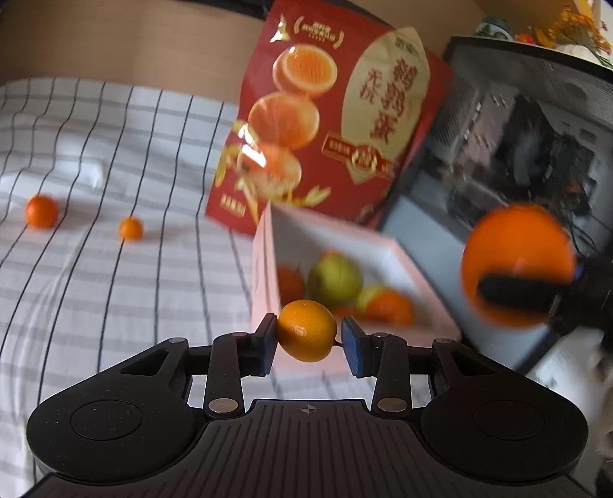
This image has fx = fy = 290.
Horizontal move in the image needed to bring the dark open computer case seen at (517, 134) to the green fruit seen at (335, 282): left.
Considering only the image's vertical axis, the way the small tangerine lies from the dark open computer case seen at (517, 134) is down.
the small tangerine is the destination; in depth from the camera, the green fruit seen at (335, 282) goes closer
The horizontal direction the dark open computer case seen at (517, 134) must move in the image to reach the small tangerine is left.
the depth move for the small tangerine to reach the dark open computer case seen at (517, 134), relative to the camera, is farther
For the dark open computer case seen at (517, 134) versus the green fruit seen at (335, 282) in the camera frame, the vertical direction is up.
